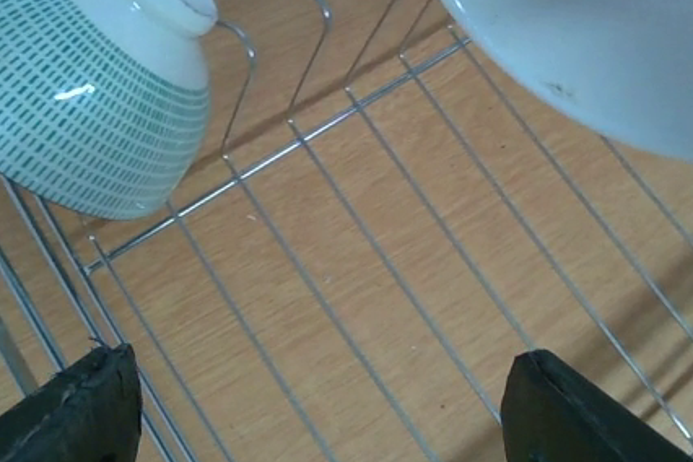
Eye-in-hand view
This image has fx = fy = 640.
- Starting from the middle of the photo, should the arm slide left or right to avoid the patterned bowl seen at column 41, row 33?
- right
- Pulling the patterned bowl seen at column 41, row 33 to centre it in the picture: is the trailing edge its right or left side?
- left
